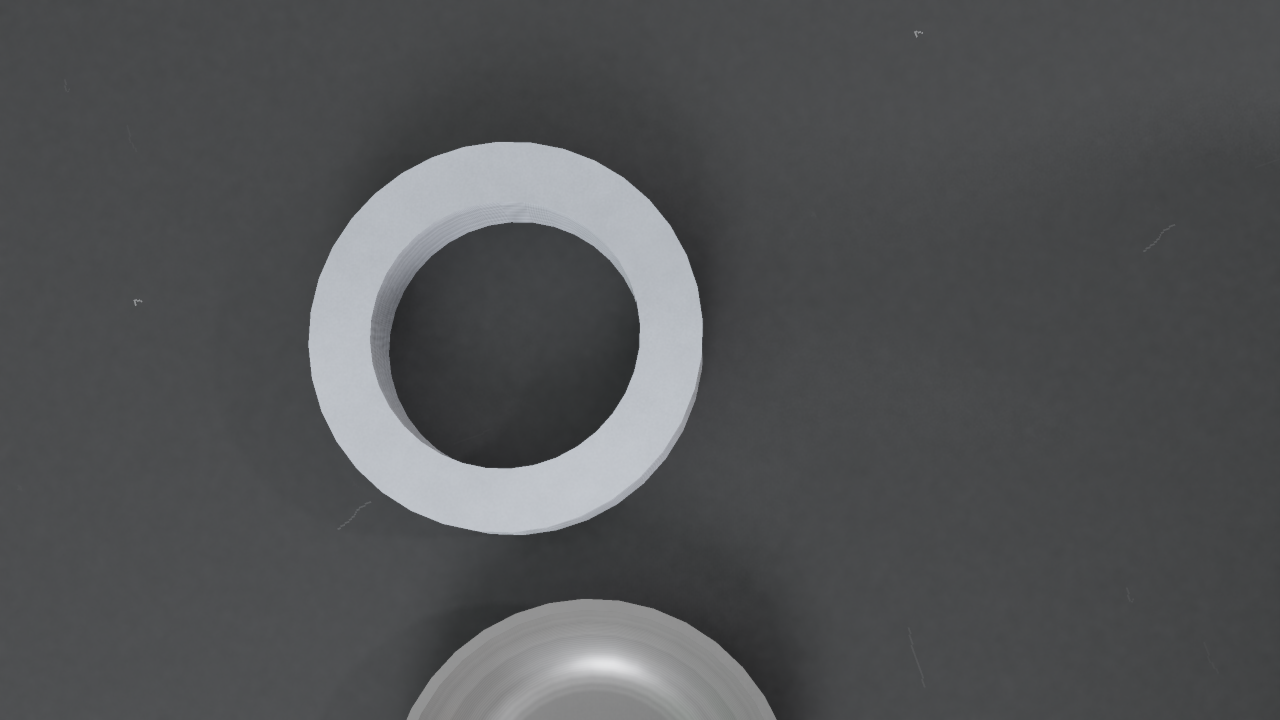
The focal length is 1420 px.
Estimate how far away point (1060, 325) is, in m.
0.414
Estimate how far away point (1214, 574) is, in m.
0.401
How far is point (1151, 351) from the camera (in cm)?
41.1
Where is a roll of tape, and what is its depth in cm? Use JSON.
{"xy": [443, 217], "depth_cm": 40.3}
